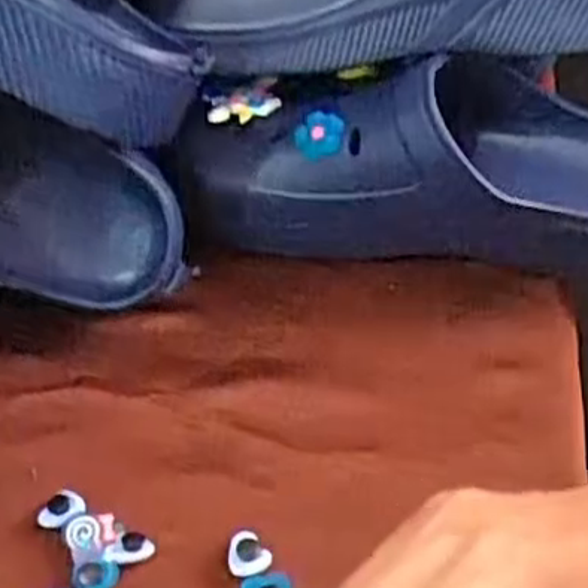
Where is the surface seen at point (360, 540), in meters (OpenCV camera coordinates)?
(0.029, 0.108, 0.420)

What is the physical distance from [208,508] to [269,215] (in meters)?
0.16

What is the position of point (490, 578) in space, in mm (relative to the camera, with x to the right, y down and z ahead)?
(49, 71, 238)

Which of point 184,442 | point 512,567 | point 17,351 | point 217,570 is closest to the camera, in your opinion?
point 512,567

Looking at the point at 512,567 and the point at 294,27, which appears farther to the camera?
the point at 294,27

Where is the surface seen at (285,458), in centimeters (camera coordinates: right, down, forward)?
(-0.4, 7.7, 44.7)

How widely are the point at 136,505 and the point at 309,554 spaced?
8.3 cm

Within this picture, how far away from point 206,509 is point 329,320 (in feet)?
0.39

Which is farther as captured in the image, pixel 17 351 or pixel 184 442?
pixel 17 351

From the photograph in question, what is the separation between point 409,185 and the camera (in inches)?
18.91

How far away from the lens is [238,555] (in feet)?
1.35

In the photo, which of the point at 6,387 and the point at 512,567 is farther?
the point at 6,387

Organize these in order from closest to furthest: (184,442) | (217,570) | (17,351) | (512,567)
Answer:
(512,567) → (217,570) → (184,442) → (17,351)

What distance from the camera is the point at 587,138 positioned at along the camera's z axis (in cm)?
53.5

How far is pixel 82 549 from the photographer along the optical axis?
1.380ft

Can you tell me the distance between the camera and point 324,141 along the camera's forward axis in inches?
19.46

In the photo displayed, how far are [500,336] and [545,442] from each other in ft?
0.20

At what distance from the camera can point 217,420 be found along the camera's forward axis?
18.40 inches

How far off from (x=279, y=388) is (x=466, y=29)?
0.19 m

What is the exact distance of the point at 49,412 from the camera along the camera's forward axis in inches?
18.69

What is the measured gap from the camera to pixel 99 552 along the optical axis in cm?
41.9

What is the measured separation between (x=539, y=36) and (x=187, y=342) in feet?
0.75

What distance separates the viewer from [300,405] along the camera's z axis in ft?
1.53
